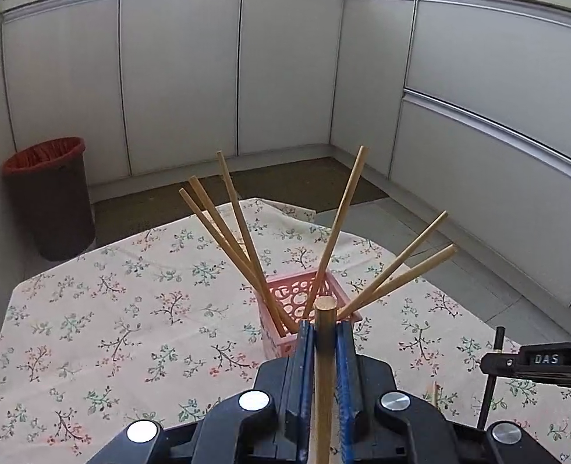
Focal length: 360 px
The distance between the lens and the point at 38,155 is 887 millimeters.
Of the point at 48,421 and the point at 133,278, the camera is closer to the point at 48,421.
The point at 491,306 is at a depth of 783 millimeters.
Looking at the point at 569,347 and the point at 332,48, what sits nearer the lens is the point at 569,347.
